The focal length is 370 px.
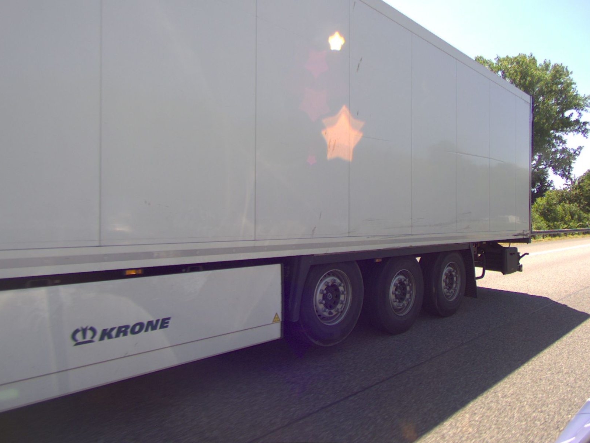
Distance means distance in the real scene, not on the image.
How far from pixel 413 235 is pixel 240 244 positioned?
8.52ft

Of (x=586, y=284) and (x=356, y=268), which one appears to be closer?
(x=356, y=268)

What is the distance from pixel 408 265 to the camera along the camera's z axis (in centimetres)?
802

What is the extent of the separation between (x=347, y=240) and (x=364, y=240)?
33 cm

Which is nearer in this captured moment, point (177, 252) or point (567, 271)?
point (177, 252)

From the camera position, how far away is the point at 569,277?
902cm

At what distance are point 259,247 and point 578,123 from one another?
321 feet

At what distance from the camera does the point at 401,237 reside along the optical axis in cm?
452

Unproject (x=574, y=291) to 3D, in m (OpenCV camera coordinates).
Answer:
(5.74, 1.38, 7.36)

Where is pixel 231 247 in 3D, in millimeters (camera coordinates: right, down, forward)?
(-508, 202, 2919)

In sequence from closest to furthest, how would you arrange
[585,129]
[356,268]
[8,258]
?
[8,258] → [356,268] → [585,129]

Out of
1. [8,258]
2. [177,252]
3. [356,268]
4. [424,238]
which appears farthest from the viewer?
[356,268]

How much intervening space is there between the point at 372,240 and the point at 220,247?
1.98 m

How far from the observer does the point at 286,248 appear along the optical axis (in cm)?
343

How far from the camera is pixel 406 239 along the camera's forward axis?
4612mm

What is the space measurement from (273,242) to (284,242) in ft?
0.36

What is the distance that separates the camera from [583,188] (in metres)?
43.3

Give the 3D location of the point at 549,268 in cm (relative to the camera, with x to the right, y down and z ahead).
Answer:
(746, 134, 1054)

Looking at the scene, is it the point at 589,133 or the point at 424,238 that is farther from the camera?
the point at 589,133

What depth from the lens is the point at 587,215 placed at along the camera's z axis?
4380cm

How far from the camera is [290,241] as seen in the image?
3.39m

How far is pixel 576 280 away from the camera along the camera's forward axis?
8.55 meters

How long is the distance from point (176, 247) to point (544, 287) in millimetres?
8163
